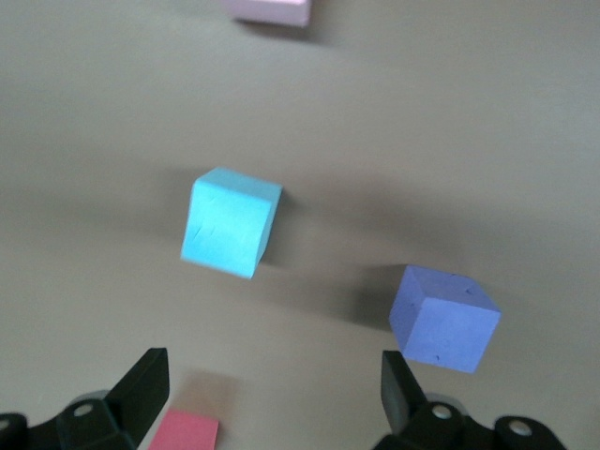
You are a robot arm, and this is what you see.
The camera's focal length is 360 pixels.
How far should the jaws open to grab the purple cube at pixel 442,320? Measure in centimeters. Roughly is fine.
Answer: 9 cm
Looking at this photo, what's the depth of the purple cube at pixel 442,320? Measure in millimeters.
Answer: 280 mm.
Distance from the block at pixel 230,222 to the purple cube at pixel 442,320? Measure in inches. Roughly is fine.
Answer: Estimated: 7 in.
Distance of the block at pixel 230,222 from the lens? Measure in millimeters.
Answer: I'd estimate 274 mm.
